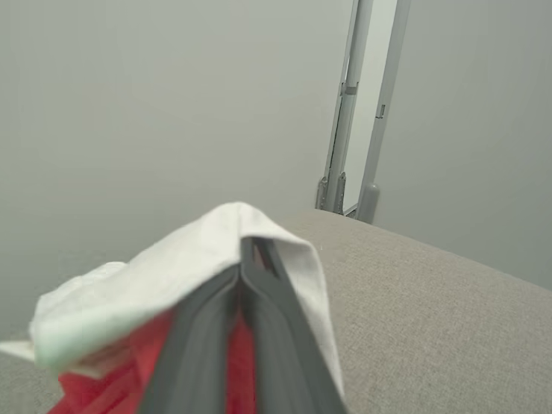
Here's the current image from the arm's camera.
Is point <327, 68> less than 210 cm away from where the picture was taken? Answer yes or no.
yes

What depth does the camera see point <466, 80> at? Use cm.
78.9 cm.

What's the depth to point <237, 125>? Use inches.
Its depth is about 29.4 in.

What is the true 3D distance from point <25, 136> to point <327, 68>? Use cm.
It's about 70.0 cm.

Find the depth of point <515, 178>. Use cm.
79.0 cm from the camera.

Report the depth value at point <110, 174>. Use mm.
It's 567 mm away.

